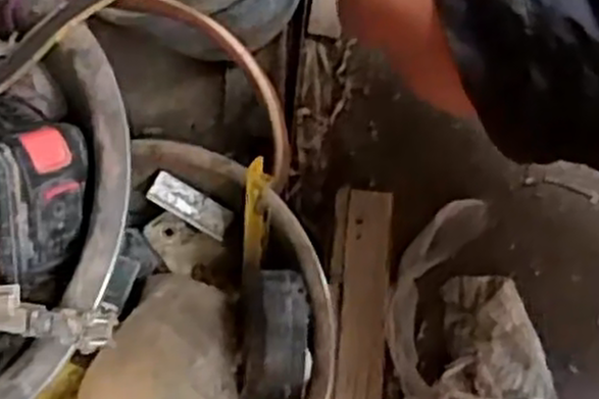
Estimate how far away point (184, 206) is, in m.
0.783
